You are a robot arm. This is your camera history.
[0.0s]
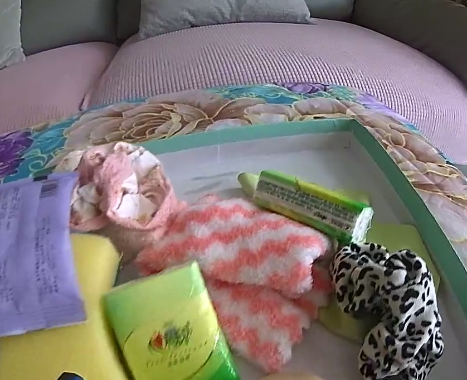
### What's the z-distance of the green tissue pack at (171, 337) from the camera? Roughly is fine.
Approx. 6 in.

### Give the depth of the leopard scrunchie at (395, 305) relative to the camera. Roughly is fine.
Approx. 5 in.

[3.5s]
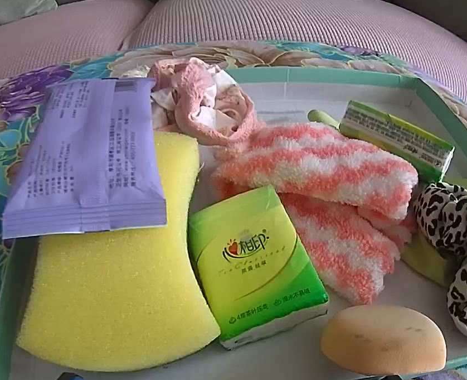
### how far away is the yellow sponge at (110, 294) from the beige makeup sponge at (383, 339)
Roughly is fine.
Approx. 4 in.

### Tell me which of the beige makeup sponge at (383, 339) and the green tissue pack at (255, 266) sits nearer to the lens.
The beige makeup sponge.

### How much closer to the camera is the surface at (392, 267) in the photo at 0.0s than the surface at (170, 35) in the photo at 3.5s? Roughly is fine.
14 in.

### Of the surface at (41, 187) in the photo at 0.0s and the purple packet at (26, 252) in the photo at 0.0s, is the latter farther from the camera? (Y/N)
N.

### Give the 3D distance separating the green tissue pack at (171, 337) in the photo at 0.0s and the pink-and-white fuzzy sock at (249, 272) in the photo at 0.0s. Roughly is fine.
Approx. 2 in.

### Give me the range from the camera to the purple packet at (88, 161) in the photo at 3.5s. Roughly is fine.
Approx. 5 in.

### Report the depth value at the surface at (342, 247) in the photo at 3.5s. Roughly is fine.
Approx. 6 in.

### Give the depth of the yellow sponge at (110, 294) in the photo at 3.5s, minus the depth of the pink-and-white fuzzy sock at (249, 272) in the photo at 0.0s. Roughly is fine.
-2 in.

